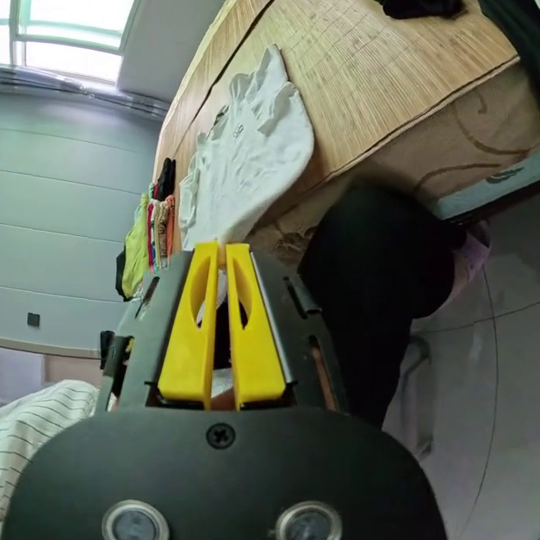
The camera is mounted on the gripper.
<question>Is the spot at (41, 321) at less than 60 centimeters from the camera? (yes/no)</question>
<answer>No.</answer>
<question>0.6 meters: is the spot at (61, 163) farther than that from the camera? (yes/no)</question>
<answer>Yes.</answer>
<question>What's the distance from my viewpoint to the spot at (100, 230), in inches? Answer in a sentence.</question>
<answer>In camera coordinates, the spot at (100, 230) has a depth of 69.8 inches.</answer>
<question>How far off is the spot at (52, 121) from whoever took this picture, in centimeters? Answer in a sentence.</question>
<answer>The camera is separated from the spot at (52, 121) by 151.8 centimeters.</answer>
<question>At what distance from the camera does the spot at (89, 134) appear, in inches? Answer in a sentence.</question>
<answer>From where the picture was taken, the spot at (89, 134) is about 70.5 inches away.</answer>
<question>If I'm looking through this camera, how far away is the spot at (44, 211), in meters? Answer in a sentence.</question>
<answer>From where the picture was taken, the spot at (44, 211) is about 1.446 meters away.</answer>
